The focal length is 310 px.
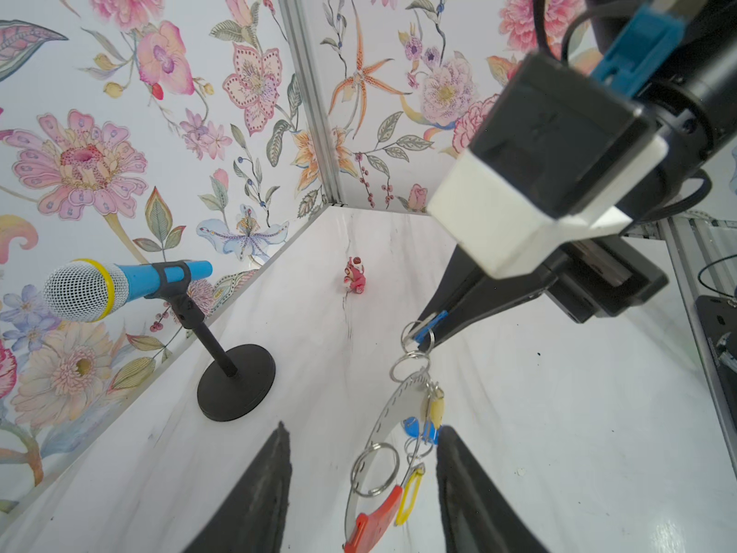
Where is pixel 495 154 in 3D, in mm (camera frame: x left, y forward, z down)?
(-33, 80, -30)

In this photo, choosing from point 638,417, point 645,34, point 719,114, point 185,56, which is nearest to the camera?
point 645,34

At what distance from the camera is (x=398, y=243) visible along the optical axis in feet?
2.193

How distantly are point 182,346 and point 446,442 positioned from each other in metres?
0.617

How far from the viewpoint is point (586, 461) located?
0.331m

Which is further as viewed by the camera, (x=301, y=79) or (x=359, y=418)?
(x=301, y=79)

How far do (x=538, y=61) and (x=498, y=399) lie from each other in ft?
1.281

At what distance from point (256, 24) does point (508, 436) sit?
0.788m

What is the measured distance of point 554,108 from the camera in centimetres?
7.1

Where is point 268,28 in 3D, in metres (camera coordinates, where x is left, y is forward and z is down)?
(0.209, 0.632, -0.484)

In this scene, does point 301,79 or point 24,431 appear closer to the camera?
point 24,431

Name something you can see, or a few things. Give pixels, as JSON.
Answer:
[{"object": "red sleeve", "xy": [373, 520]}]

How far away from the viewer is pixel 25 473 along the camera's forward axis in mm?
417

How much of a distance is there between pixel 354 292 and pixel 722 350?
1.618 feet

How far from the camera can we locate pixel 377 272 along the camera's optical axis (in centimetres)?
60.8

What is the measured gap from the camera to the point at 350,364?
1.522 ft

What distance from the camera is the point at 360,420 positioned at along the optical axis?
401 mm

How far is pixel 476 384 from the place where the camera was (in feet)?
1.346
